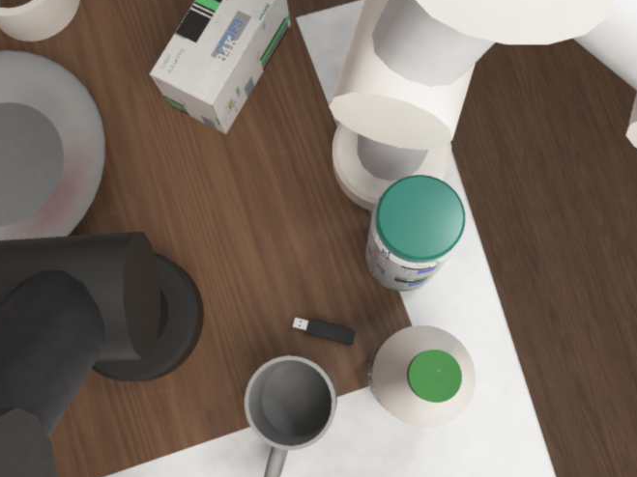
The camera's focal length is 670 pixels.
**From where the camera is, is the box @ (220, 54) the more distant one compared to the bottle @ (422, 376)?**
Yes.

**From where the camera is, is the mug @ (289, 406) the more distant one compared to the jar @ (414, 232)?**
Yes.

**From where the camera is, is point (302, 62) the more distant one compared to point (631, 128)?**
Yes.

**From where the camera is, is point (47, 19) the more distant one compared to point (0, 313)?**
Yes.

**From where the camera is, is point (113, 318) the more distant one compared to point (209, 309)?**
No.

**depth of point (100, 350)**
0.397 meters.

